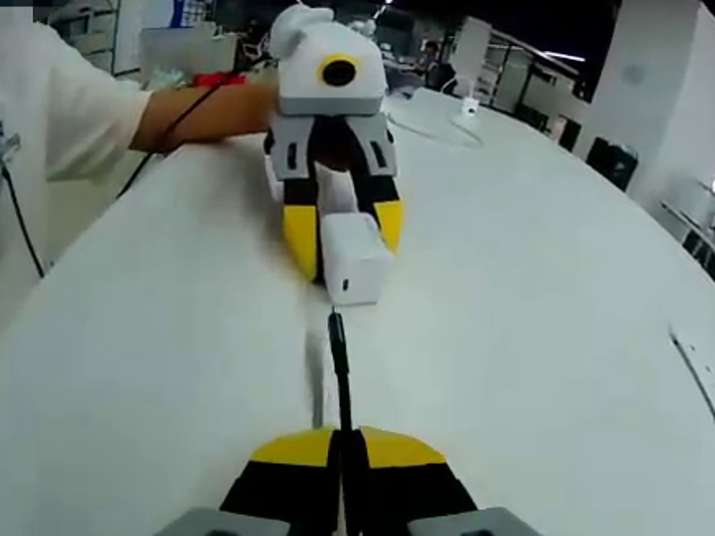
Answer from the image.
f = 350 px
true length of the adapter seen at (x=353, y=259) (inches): 2.1
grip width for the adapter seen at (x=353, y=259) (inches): 1.5
